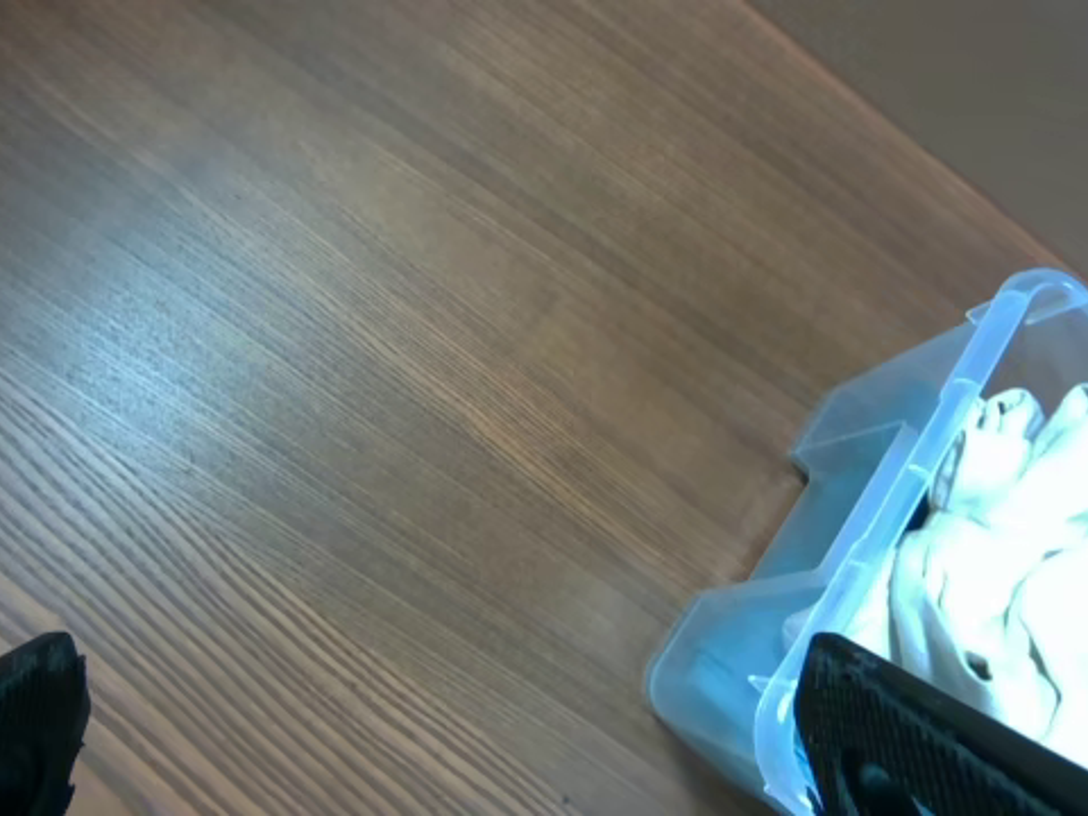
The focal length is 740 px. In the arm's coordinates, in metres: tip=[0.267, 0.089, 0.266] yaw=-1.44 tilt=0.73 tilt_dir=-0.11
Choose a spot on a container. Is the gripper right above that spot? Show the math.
Container: at (1043, 341)
Where the gripper would land: (323, 617)
Offset right in the image ≈ 0.330 m
Offset up in the image ≈ 0.130 m
Image right, in the arm's axes = (cos(yaw), sin(yaw)) = (cos(-1.44), sin(-1.44)) = (0.130, -0.991)
Image up, in the arm's axes = (-sin(yaw), cos(yaw)) = (0.991, 0.130)
Move = offset right × image right + offset up × image up = 0.330 × (0.130, -0.991) + 0.130 × (0.991, 0.130) = (0.172, -0.310) m
Goal = tip + move = (0.267, 0.089) + (0.172, -0.310) = (0.439, -0.221) m
Distance to move = √(0.172² + (-0.310)²) = 0.355 m
Lined up (within 0.02 m)? 0.355 ≥ 0.02, so no
